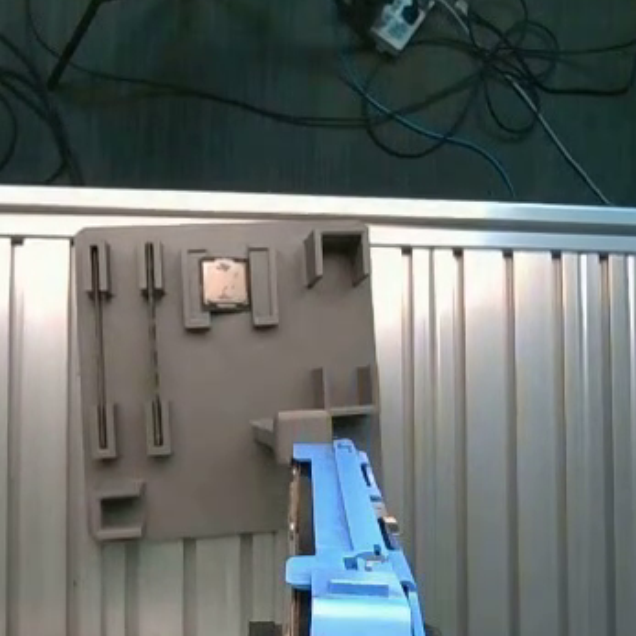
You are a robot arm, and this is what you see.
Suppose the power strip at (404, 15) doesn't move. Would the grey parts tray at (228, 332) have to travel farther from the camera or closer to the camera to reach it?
farther
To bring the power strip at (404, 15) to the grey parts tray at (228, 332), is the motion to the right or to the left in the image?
left
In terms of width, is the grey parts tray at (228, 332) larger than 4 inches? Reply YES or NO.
YES
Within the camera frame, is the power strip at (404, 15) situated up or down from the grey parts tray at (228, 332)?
up
